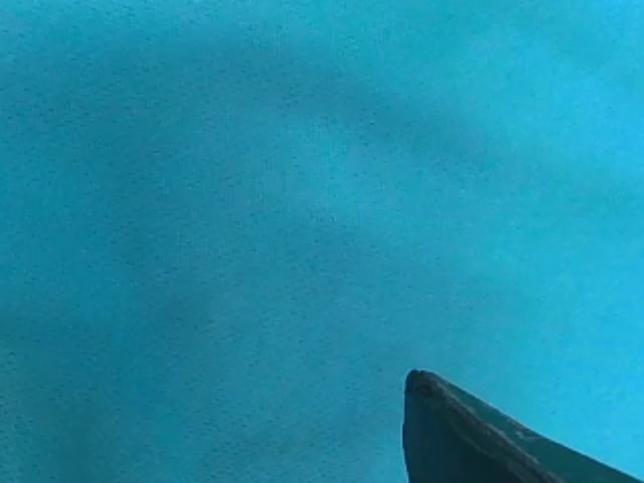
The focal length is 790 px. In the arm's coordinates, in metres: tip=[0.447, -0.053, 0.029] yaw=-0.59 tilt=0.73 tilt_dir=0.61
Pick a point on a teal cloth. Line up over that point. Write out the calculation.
Teal cloth: pixel (198, 119)
Going straight down, the gripper lands at: (162, 369)
Error right in the image ≈ 0.007 m
Error up in the image ≈ 0.049 m
Image right, in the arm's axes = (cos(yaw), sin(yaw)) = (cos(-0.59), sin(-0.59)) = (0.831, -0.556)
Image up, in the arm's axes = (-sin(yaw), cos(yaw)) = (0.556, 0.831)
Move = error right × image right + error up × image up = 0.007 × (0.831, -0.556) + 0.049 × (0.556, 0.831) = (0.033, 0.037) m
New position = tip + move = (0.447, -0.053) + (0.033, 0.037) = (0.480, -0.016) m
Distance to move = √(0.033² + 0.037²) = 0.050 m
Lined up already (within 0.02 m)? 0.050 ≥ 0.02, so no
